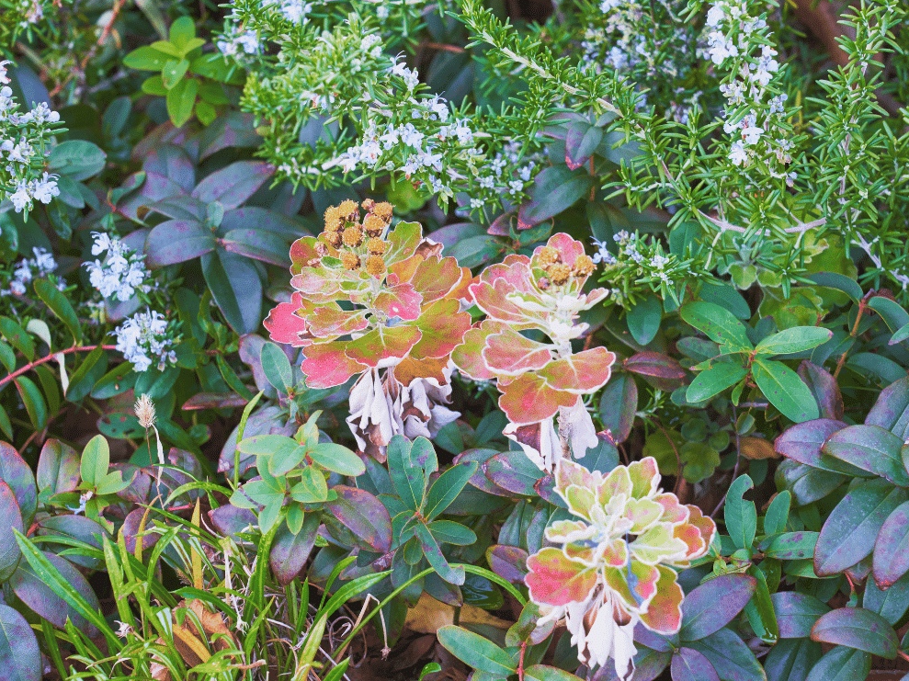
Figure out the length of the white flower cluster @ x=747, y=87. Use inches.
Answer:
roughly 3.5 inches
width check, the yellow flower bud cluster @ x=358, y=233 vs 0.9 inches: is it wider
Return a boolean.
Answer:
true
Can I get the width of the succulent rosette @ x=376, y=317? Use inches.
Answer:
roughly 4.4 inches
